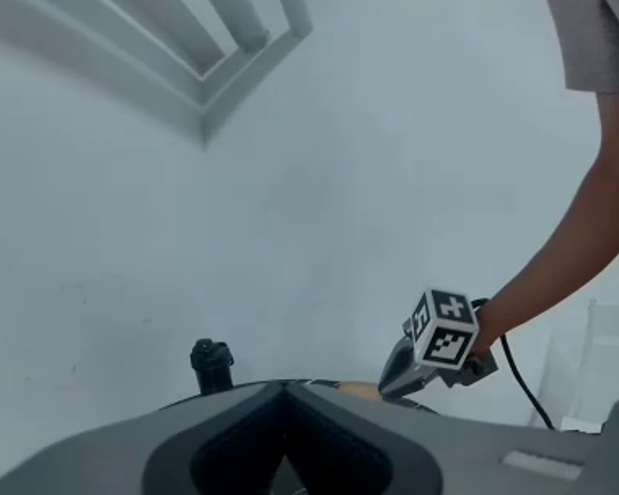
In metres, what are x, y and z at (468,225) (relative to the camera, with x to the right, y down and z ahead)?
(0.537, -0.078, 0.772)

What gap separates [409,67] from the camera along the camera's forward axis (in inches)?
31.51

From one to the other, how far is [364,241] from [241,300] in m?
0.52

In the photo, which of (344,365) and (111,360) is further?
(344,365)

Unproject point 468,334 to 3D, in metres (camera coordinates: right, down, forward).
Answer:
(0.195, 0.102, 0.266)

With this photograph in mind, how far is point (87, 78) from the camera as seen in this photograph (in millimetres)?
415

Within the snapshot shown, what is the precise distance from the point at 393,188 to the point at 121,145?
33.53 inches

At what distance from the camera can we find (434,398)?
29.14 inches

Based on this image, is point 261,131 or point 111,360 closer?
point 111,360

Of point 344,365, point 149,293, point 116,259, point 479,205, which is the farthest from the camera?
point 344,365

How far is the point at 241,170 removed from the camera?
0.93 meters

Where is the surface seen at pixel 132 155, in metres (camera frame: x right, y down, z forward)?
(-0.502, -0.276, 0.585)

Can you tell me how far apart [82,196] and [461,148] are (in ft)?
3.69

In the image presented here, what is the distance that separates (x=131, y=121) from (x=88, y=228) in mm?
363

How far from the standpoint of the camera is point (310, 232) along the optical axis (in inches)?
34.63

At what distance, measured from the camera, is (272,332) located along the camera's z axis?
0.91 m

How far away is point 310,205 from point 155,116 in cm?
62.2

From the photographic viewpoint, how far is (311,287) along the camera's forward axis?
0.88 metres

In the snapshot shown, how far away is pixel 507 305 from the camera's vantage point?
280mm

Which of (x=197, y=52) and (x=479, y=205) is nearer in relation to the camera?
(x=479, y=205)

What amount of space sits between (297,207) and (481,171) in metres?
0.66

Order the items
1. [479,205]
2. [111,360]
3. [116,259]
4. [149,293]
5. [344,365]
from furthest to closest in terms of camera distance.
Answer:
[344,365] → [479,205] → [149,293] → [116,259] → [111,360]

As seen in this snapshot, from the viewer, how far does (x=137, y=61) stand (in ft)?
1.92
